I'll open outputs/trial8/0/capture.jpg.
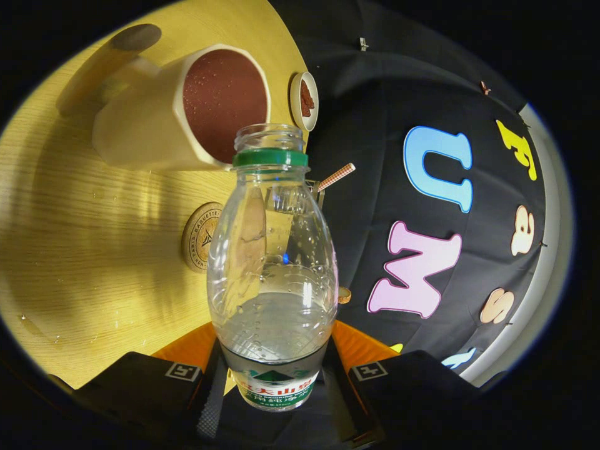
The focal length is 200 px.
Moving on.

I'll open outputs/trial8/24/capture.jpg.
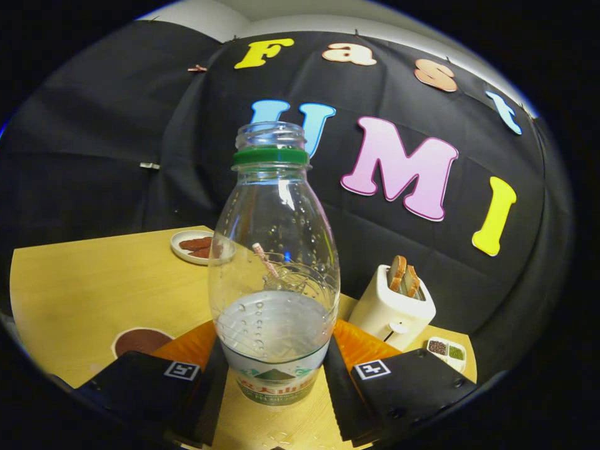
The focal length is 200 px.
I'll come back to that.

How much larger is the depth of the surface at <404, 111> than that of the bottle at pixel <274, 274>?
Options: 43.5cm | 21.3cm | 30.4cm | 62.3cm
43.5cm
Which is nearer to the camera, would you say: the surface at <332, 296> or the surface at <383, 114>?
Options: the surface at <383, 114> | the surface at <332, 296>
the surface at <332, 296>
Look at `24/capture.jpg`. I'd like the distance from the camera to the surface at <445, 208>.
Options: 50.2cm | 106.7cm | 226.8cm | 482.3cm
50.2cm
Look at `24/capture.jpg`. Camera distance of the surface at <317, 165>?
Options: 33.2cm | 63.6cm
63.6cm
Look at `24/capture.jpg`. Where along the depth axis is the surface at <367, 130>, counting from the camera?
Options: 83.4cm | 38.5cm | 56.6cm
56.6cm
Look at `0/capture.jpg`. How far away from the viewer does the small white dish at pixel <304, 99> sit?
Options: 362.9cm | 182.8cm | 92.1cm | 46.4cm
46.4cm
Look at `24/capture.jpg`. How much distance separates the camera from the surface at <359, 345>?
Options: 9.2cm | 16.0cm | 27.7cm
9.2cm
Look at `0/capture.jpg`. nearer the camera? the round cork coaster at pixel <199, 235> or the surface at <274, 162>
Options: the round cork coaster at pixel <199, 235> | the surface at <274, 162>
the surface at <274, 162>
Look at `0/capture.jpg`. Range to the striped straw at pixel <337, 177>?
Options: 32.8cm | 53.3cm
32.8cm
